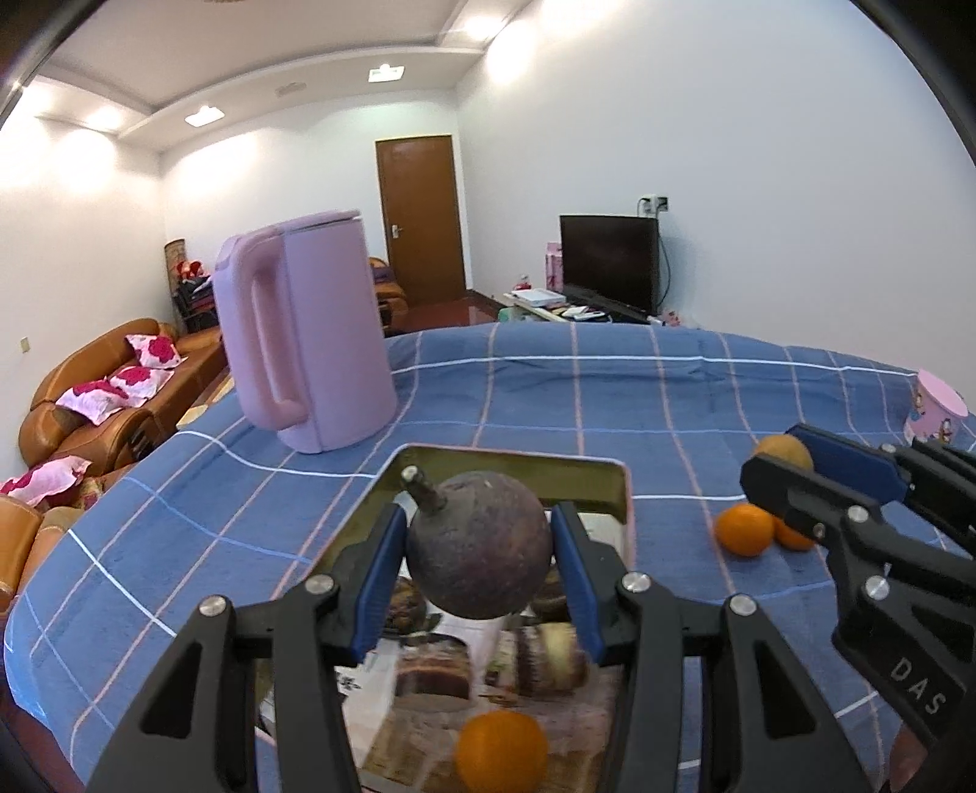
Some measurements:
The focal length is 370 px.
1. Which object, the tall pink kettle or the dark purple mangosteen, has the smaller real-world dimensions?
dark purple mangosteen
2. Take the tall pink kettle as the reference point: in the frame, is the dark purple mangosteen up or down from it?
down
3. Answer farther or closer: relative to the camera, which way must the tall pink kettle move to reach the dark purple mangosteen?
closer
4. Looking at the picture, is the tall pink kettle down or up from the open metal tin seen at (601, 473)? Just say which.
up
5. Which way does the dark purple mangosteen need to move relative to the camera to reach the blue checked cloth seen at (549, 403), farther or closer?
farther
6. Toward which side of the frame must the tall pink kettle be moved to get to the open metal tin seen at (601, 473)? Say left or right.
right
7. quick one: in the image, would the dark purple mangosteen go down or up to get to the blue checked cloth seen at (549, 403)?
up
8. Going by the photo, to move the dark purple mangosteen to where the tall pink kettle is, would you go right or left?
left
